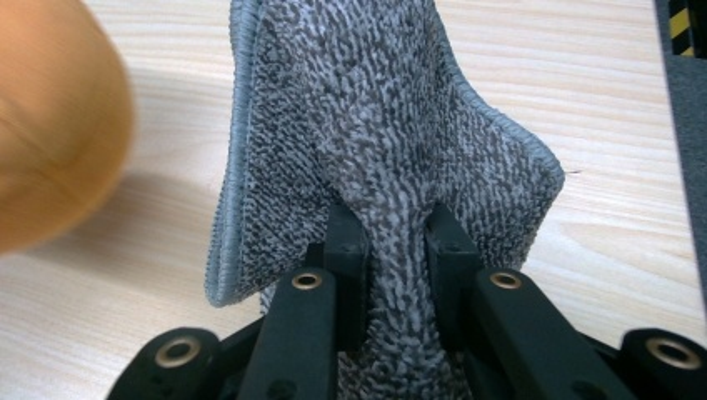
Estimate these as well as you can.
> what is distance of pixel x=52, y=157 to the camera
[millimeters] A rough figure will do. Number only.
131
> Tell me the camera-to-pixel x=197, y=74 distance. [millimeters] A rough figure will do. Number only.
249
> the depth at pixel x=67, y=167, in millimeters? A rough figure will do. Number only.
138
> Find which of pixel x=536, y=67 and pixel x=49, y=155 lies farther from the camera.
pixel x=536, y=67
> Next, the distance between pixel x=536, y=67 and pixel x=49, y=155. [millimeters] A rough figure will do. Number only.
255
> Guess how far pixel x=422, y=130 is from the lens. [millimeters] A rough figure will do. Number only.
88
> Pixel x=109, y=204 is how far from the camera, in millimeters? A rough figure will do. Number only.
206
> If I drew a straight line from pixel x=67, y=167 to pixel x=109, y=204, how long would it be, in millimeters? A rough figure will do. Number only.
76
